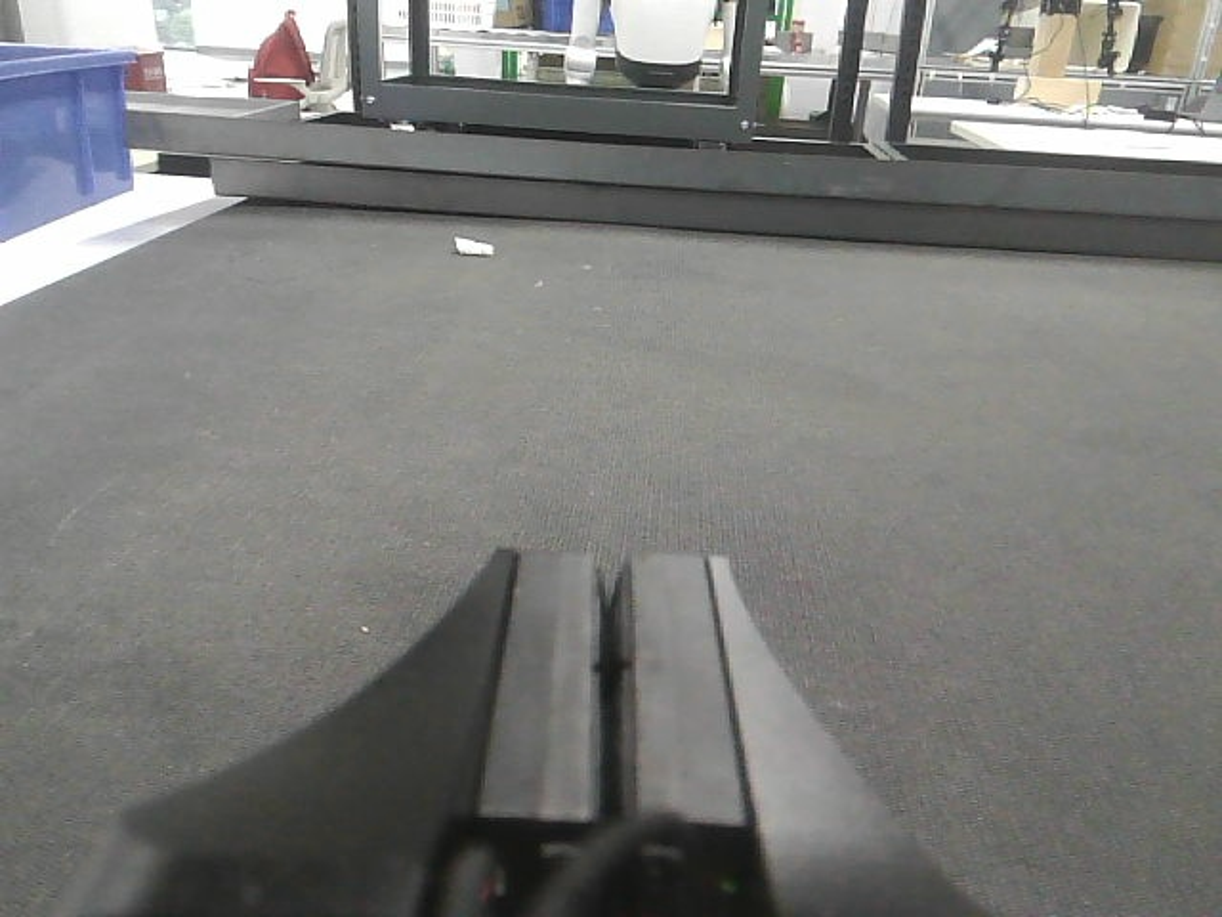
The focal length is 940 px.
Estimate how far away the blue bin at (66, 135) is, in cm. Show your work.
Physical span ≈ 14.8 cm
Edges: (66, 48), (66, 214)
Span in the image = 214 − 48 = 166 px
Depth = focal length × physical span / span in the image = 940 × 14.8 / 166 = 83.8 cm
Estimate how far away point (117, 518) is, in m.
0.40
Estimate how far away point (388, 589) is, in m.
0.36
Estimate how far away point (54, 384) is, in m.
0.53
